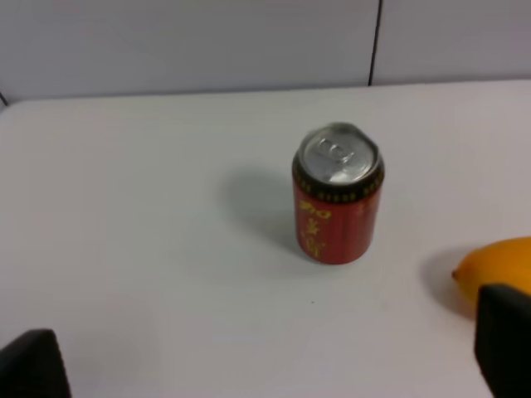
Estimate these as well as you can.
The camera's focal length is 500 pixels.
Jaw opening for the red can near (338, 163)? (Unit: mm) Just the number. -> 58
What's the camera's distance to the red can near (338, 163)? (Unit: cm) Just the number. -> 33.4
